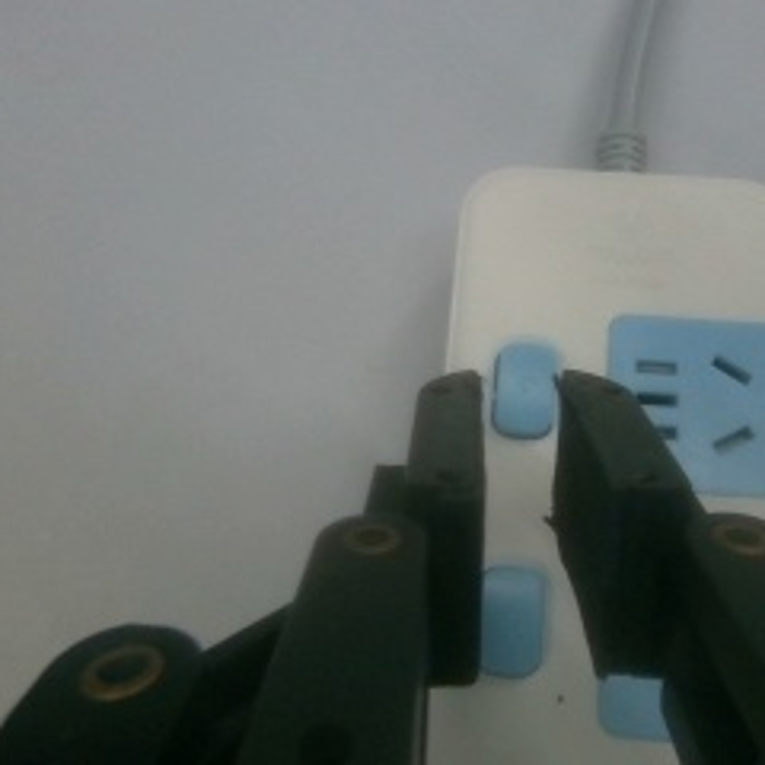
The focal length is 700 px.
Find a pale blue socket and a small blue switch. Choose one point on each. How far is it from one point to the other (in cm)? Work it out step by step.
Pale blue socket: at (699, 409), depth ≈ 13.1 cm
Small blue switch: at (524, 396), depth ≈ 13.3 cm
Offset in the image plane ≈ 3.3 cm
Depth offset = 13.3 - 13.1 = 0.2 cm
Distance = √(offset in the image plane² + depth offset²) = √(3.3² + 0.2²) = 3.3 cm
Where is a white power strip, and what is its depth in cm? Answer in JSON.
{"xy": [629, 240], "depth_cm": 14.2}
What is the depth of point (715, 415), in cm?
13.0
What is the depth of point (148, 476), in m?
0.161
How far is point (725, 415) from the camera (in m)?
0.130
